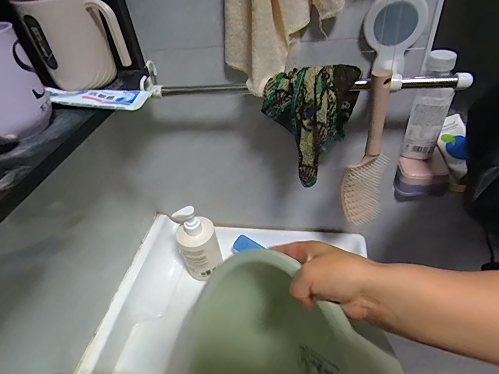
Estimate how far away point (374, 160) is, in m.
0.452
